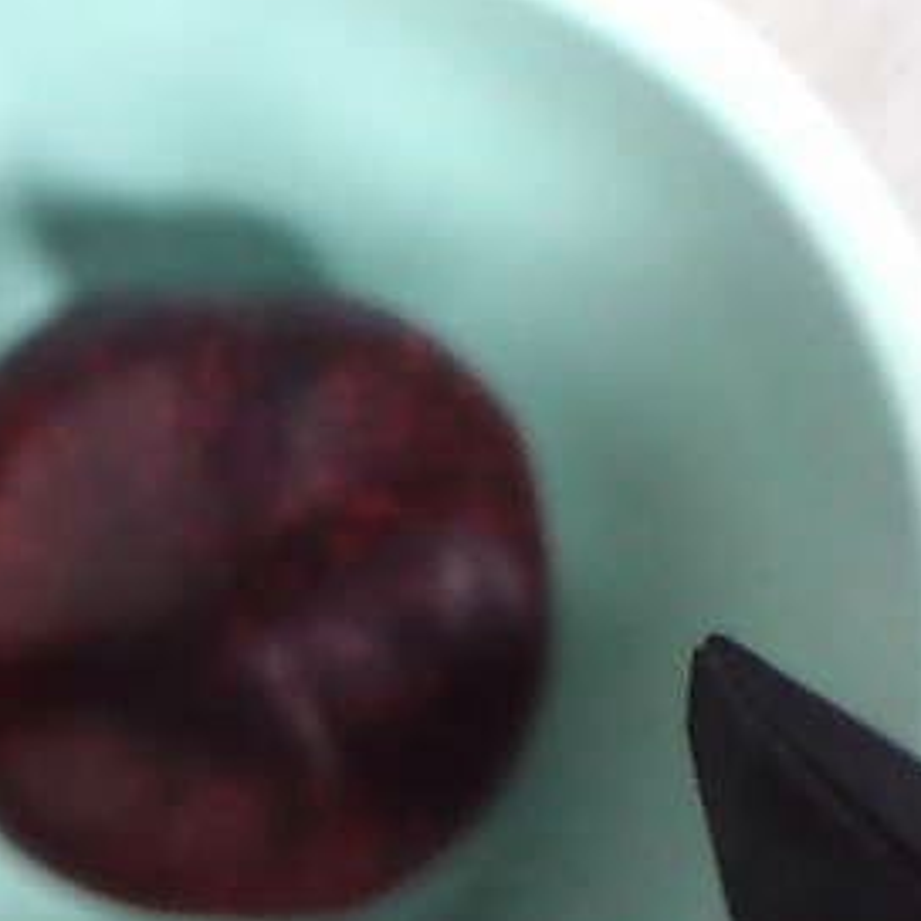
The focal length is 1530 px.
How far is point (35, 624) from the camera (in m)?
0.12
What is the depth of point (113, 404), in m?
0.12
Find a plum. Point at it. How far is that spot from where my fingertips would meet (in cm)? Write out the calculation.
Where the fingertips would meet: at (274, 689), depth ≈ 12.3 cm
Plum: at (225, 607), depth ≈ 11.6 cm
Ahead = object depth − fingertip depth = 11.6 − 12.3 = -0.7 cm
Right of the fingertips ≈ -0.4 cm
Down from the fingertips ≈ -0.8 cm
Total distance = √(ahead² + right² + down²) = √((-0.7)² + (-0.4)² + (-0.8)²) = 1.1 cm
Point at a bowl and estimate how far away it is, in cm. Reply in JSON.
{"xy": [851, 353], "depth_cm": 13.1}
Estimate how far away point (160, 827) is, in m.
0.12
